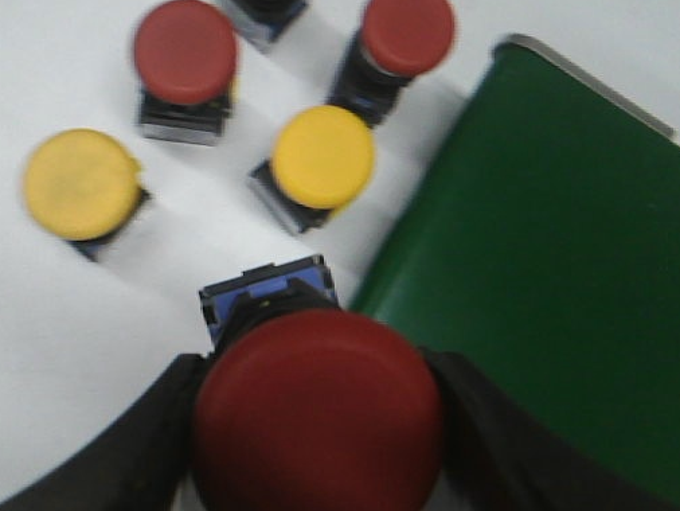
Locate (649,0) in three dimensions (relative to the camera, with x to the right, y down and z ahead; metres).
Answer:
(0.167, -0.138, 0.364)

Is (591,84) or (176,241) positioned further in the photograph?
(176,241)

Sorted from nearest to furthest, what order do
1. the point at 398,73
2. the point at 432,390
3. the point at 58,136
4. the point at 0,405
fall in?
1. the point at 432,390
2. the point at 58,136
3. the point at 398,73
4. the point at 0,405

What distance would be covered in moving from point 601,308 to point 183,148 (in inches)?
7.52

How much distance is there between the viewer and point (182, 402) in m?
0.101

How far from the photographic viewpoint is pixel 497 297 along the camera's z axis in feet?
0.832

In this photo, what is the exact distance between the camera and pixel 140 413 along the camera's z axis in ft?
0.316

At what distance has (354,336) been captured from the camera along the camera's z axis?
3.92 inches

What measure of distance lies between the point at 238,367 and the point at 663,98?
33.6cm

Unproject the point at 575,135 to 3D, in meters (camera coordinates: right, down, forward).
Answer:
(0.093, -0.048, 0.266)

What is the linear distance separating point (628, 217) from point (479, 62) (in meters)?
0.115

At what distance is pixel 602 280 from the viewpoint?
26.4cm

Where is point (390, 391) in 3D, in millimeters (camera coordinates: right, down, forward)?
(7, 20, 99)

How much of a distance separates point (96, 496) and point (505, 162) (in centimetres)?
21.8

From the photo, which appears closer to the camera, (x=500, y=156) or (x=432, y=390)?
(x=432, y=390)

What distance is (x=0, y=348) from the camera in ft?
0.904

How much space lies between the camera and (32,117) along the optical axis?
287 mm

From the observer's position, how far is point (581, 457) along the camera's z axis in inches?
3.32

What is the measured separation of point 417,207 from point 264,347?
0.165 meters

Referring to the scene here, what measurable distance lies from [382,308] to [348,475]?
14.6 cm

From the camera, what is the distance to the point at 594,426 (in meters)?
0.257

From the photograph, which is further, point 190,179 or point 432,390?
point 190,179

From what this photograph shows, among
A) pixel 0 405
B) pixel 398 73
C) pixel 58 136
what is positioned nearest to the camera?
pixel 58 136
